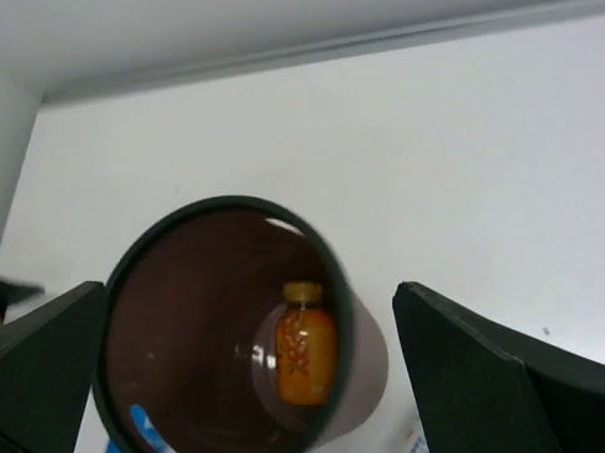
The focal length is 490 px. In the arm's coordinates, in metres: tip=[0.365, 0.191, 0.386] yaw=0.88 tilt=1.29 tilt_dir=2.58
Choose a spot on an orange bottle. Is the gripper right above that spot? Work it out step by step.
Orange bottle: at (304, 328)
Where the gripper would land: (362, 356)
Gap right in the image ≈ -0.083 m
Gap up in the image ≈ 0.049 m
Image right, in the arm's axes = (cos(yaw), sin(yaw)) = (cos(0.88), sin(0.88)) = (0.637, 0.771)
Image up, in the arm's axes = (-sin(yaw), cos(yaw)) = (-0.771, 0.637)
Move = gap right × image right + gap up × image up = -0.083 × (0.637, 0.771) + 0.049 × (-0.771, 0.637) = (-0.091, -0.033) m
Goal = tip + move = (0.365, 0.191) + (-0.091, -0.033) = (0.274, 0.158) m
Distance to move = √((-0.091)² + (-0.033)²) = 0.097 m
Lined up (within 0.02 m)? 0.097 ≥ 0.02, so no
